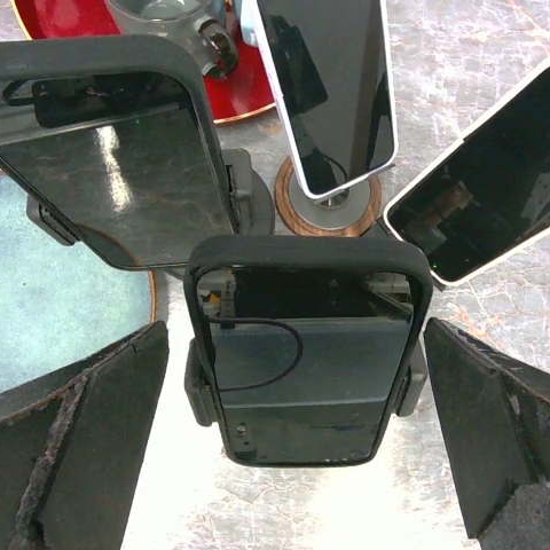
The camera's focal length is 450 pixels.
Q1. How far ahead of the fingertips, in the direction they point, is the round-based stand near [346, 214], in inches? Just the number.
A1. 8.1

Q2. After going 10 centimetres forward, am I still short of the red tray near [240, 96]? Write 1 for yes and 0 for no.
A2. 1

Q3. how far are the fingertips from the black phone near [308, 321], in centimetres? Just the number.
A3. 0.8

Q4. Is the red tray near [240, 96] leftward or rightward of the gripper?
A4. left

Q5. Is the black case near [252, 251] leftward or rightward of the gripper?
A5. left

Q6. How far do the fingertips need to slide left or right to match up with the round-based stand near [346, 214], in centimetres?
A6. right 4.1

